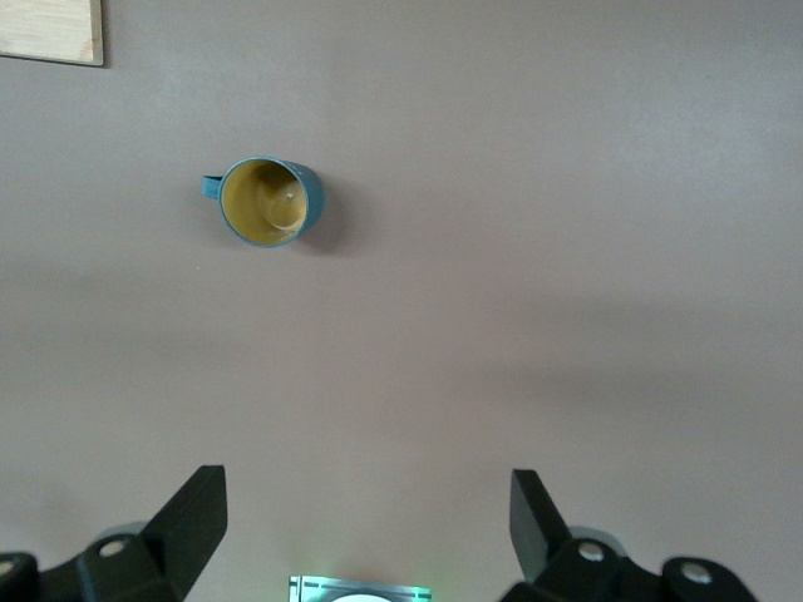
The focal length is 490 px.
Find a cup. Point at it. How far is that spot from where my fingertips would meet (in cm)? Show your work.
Where the fingertips would meet: pixel (372, 479), depth ≈ 16.4 cm
Cup: pixel (269, 197), depth ≈ 52.8 cm
Forward = object depth - fingertip depth = 52.8 - 16.4 = 36.4 cm
Right of the fingertips ≈ -13.7 cm
Down from the fingertips ≈ -17.5 cm
Distance = sqrt(forward^2 + right^2 + down^2) = sqrt(36.4^2 + (-13.7)^2 + (-17.5)^2) = 42.6 cm
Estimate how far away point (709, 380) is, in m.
0.574
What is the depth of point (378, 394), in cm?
58.9
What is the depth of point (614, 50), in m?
0.484
